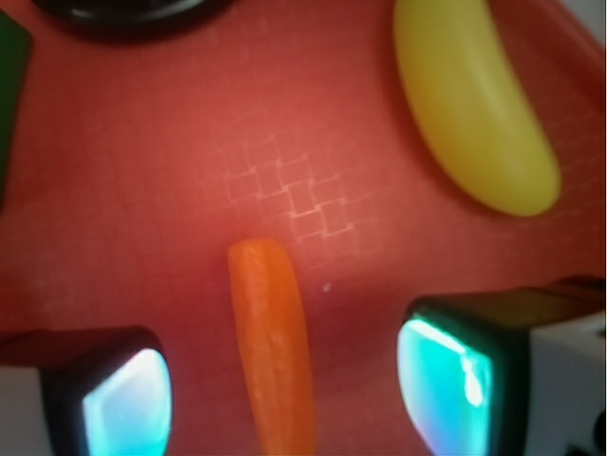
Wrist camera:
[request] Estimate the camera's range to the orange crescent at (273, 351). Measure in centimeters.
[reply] Approx. 8.3 centimeters
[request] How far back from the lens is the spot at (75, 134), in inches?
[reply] Approx. 3.9 inches
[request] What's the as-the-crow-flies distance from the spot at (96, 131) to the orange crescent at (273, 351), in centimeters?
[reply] Approx. 9.0 centimeters
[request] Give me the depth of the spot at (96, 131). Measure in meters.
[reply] Approx. 0.100 meters
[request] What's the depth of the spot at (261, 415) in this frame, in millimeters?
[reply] Approx. 84 millimeters
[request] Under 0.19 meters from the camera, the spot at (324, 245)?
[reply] Yes
